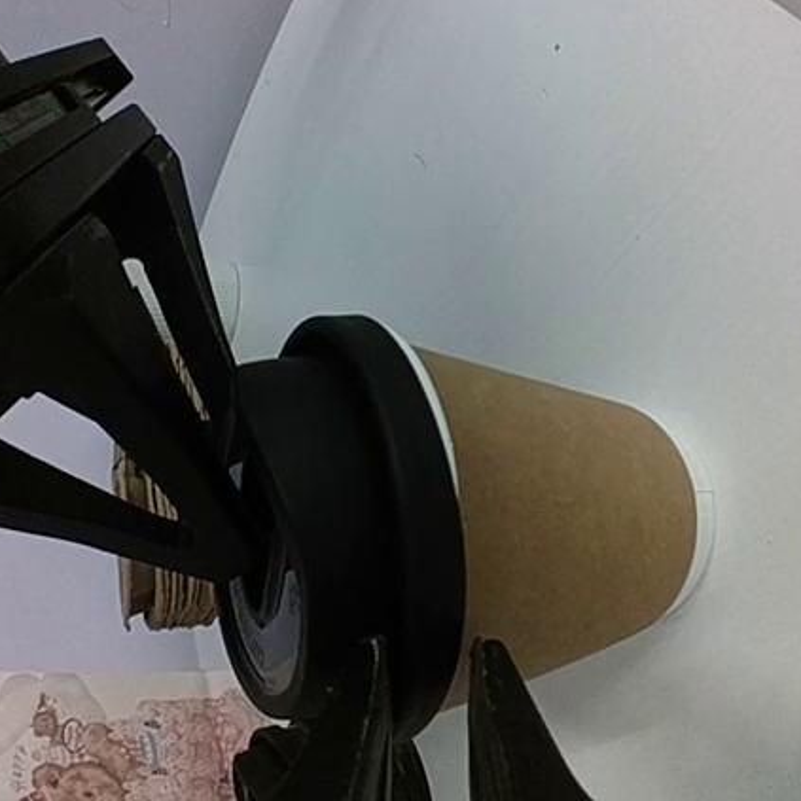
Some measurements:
1. If the frame were rotated by one half-turn, where would the takeout coffee at pixel [559, 517] sit relative to the round black plastic lid at pixel [360, 461], right or left?
left
2. If the robot kept only the left half of the image, would the takeout coffee at pixel [559, 517] still be visible?
no
